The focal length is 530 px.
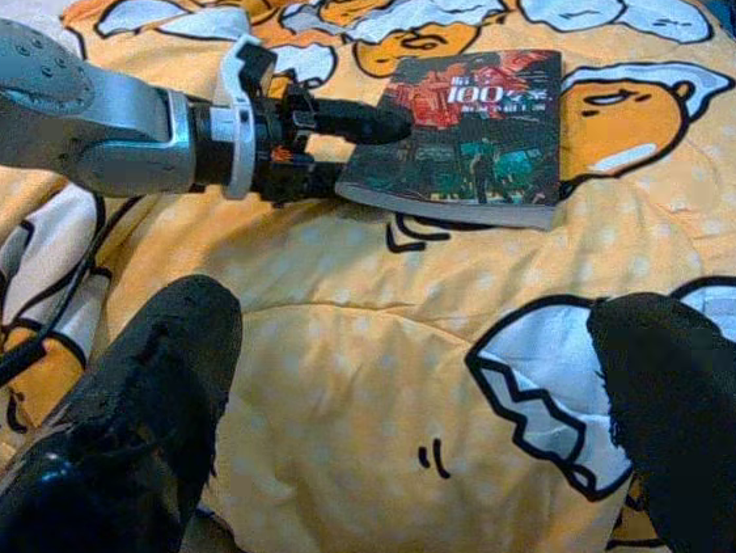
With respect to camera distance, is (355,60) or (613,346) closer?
(613,346)

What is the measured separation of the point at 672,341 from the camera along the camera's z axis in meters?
0.08

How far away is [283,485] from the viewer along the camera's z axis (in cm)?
36.0

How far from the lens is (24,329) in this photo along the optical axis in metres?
0.34

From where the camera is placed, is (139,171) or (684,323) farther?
(139,171)

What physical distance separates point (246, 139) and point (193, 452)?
0.809ft

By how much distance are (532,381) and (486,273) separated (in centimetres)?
6.8

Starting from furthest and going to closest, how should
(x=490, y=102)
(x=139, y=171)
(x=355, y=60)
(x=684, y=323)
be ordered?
(x=355, y=60)
(x=490, y=102)
(x=139, y=171)
(x=684, y=323)

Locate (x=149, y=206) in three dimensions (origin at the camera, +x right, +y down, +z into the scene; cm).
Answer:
(-16.5, -5.3, 39.9)

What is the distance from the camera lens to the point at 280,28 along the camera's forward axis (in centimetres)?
65.2

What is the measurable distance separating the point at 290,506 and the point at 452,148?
273 mm

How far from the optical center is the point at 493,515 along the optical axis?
32.3cm

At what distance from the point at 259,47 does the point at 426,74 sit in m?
0.17

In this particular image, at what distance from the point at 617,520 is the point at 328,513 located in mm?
181

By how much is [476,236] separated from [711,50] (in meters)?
0.30

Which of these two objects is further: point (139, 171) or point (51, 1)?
point (51, 1)

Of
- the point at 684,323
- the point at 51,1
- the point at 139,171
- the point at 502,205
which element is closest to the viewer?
the point at 684,323

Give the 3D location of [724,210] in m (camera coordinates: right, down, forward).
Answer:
(0.210, -0.039, 0.306)

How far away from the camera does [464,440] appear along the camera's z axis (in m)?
0.31

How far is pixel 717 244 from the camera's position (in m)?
0.29

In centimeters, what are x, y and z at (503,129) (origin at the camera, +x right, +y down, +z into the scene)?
(9.8, -10.6, 37.7)

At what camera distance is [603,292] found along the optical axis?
0.29 meters

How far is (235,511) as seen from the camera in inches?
14.53
